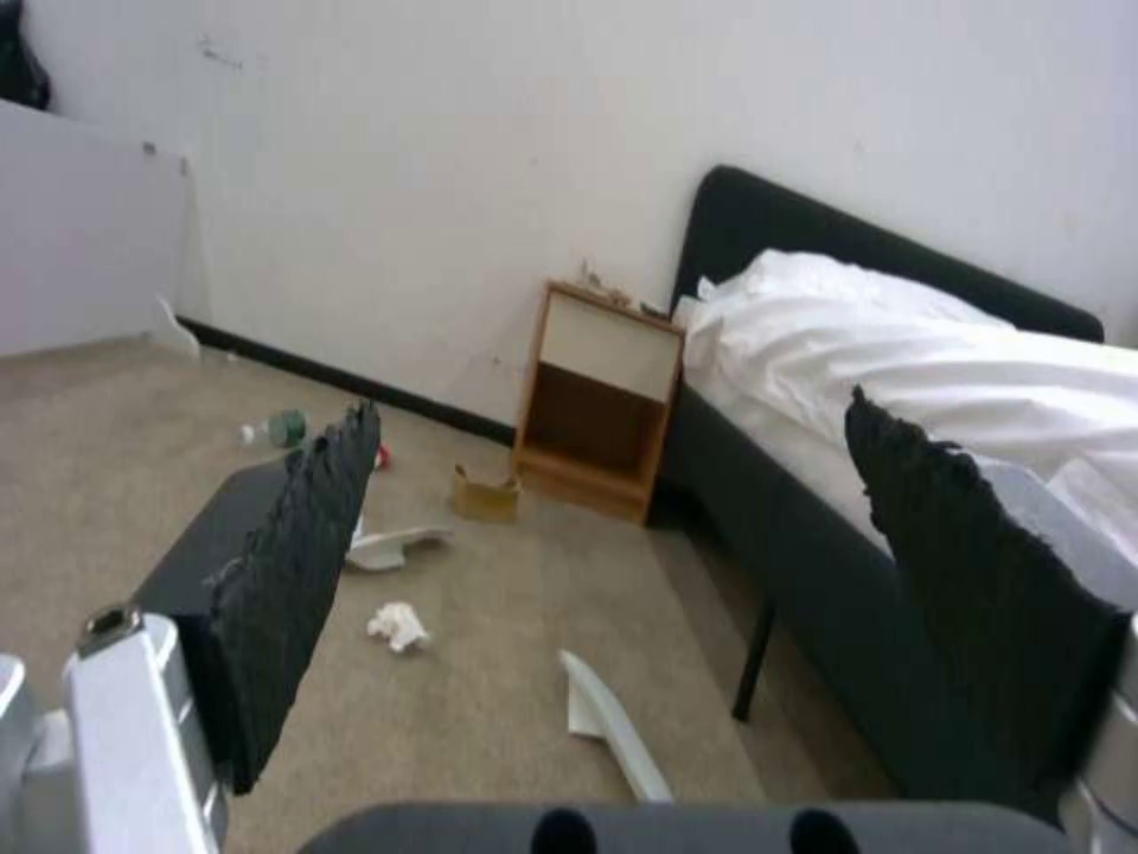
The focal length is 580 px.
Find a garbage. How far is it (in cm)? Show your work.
Location: (397, 620)
Edge pixels: (382, 608), (407, 648)
Apparent size = √((407 − 382)² + (648 − 608)²) = 47 px
Actual size ≈ 6.9 cm
Depth = focal length × actual size / apparent size = 580 × 6.9 / 47 = 85.1 cm
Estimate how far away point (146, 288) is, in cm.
162.0
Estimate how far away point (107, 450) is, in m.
1.097
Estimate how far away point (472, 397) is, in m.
1.891
